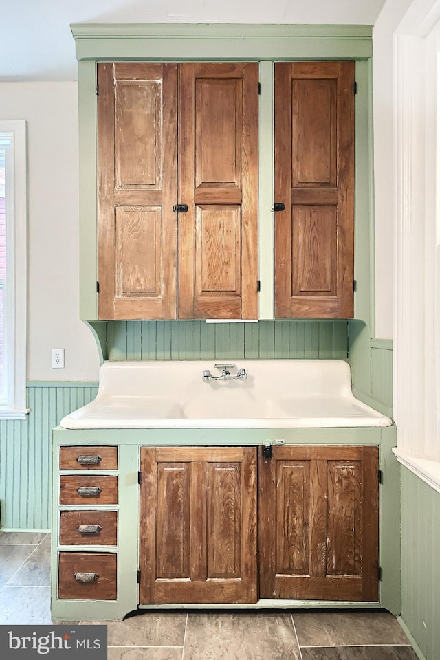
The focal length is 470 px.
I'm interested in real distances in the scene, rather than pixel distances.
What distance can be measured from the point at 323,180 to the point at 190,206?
636 mm

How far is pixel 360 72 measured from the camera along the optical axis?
218 cm

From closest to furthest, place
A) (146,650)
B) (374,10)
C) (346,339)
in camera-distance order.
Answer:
(146,650), (374,10), (346,339)

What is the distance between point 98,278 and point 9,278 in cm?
79

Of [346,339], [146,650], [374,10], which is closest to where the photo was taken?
[146,650]

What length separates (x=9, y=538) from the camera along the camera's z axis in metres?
2.57

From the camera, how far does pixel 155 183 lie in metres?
2.19

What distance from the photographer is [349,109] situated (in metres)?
2.18

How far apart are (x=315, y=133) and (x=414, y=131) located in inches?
19.4

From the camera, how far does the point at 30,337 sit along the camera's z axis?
267 centimetres

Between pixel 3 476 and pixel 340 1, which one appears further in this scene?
pixel 3 476

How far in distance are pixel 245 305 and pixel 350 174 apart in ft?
2.57

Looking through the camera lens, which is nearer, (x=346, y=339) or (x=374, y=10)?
(x=374, y=10)

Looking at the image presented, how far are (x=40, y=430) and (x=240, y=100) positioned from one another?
6.74 feet

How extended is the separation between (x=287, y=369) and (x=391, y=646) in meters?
1.25

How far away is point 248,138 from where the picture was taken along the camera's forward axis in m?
2.17

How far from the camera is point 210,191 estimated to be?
2.19 meters

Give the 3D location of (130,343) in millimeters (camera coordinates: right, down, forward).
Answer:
(-489, 73, 2547)

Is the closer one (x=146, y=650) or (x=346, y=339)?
(x=146, y=650)

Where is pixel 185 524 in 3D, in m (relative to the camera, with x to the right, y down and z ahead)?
(-0.14, 0.80, 1.91)

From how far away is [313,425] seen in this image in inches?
75.6

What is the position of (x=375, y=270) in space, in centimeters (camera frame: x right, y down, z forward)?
(72, -27, 216)

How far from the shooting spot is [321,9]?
2021mm
